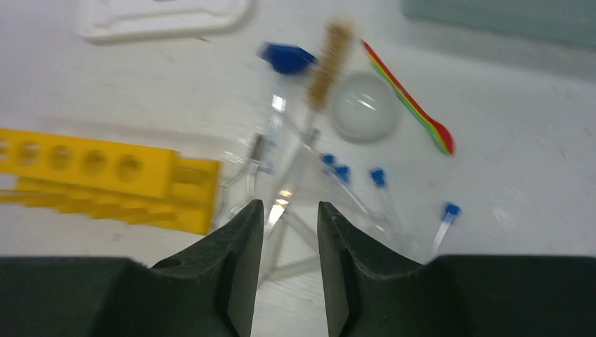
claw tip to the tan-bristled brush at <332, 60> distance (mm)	203
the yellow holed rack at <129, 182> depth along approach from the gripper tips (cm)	6.1
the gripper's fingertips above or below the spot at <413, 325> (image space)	above
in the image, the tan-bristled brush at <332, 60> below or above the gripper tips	above
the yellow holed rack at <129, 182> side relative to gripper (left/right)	left
